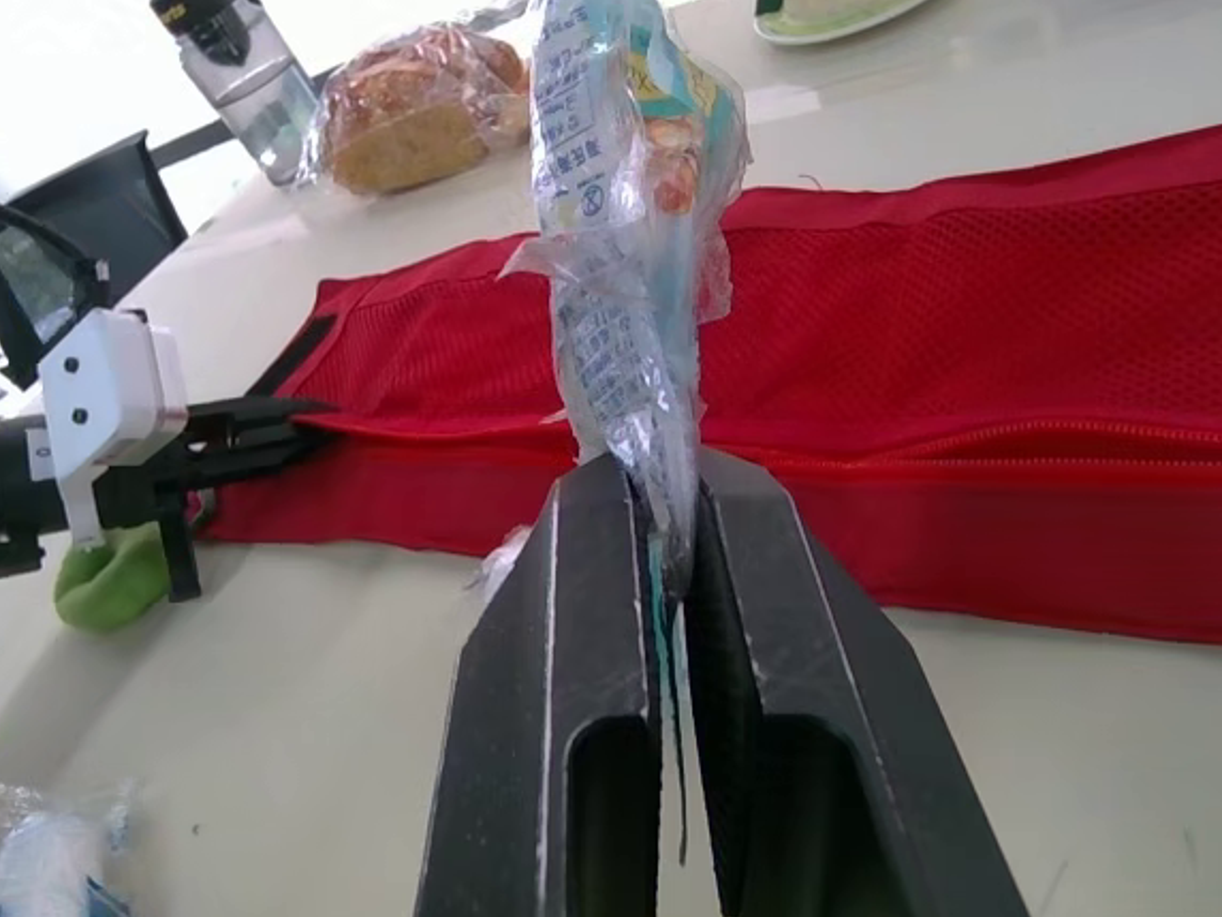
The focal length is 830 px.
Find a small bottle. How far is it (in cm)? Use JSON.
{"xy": [240, 63], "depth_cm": 66.3}
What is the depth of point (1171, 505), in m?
0.178
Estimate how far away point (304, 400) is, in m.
0.379
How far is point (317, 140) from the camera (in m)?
0.584
